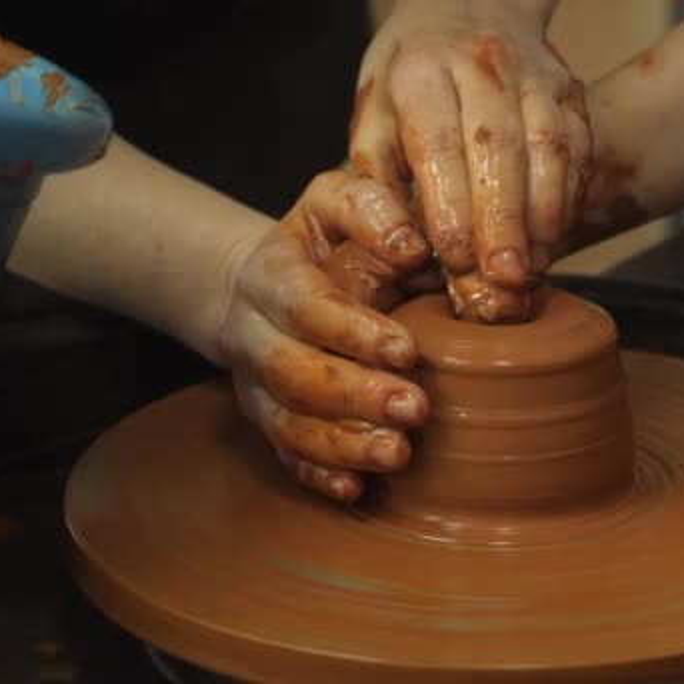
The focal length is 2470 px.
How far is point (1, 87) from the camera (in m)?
0.822
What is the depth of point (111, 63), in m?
1.430
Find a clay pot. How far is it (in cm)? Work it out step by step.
Position in the image: (515, 415)
Opposite edges: (381, 509), (617, 339)
Size in the image = √((617 - 381)² + (509 - 339)²) = 291 px
Actual size ≈ 12.0 cm
Depth = focal length × actual size / size in the image = 2470 × 12.0 / 291 = 101.9 cm
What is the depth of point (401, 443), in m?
0.996
